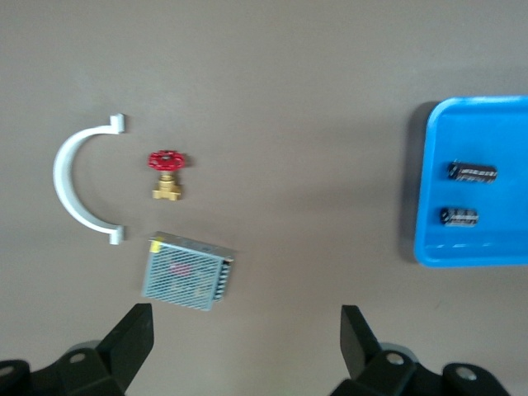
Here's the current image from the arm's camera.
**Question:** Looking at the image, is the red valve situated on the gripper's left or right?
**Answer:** Left

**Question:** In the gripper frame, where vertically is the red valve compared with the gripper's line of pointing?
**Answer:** 95 mm up

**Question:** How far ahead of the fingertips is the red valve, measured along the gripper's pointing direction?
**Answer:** 300 mm

